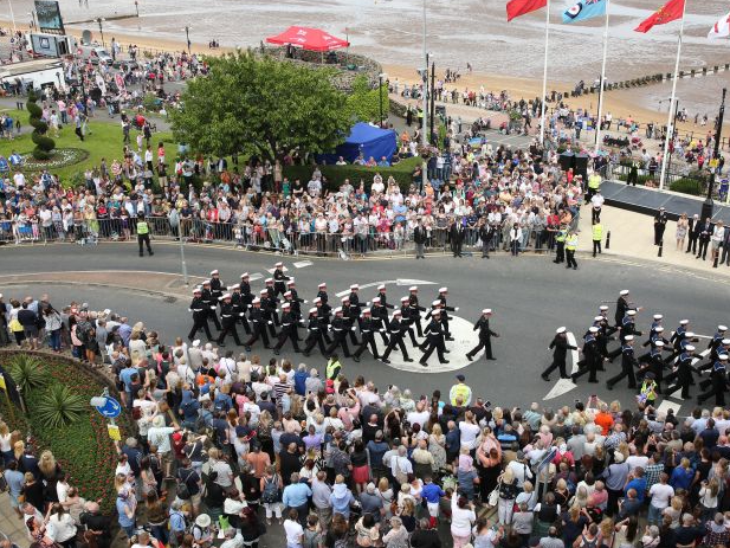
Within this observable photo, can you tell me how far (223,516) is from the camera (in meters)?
12.0

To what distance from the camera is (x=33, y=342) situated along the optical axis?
63.0 feet

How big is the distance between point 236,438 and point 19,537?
3.97 m

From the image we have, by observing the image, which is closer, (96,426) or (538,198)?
(96,426)

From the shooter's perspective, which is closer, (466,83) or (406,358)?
(406,358)

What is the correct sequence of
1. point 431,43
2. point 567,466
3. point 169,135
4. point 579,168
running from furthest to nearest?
point 431,43 → point 169,135 → point 579,168 → point 567,466

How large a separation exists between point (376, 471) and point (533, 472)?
2.67 metres

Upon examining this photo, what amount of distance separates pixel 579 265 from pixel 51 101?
34.0 m

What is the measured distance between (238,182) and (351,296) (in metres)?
14.4

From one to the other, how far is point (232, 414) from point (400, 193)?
16.0 m

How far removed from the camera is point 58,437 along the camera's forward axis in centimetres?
1599

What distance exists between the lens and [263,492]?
40.6 ft

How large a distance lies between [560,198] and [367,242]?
22.9 feet

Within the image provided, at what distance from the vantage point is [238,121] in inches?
1185

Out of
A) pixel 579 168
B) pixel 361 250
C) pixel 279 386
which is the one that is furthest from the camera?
pixel 579 168

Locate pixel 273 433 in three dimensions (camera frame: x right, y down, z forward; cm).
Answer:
(-159, 281, 1332)

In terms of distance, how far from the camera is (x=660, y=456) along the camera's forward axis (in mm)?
12133

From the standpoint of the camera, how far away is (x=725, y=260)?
23.2m

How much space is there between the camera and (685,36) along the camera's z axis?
238ft

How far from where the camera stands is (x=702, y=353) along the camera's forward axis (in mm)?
18179

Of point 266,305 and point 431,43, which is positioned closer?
point 266,305

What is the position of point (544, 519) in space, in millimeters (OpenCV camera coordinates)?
(2665, 3616, 10925)

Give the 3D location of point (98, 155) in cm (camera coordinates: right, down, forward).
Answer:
(-1295, -580, 3692)
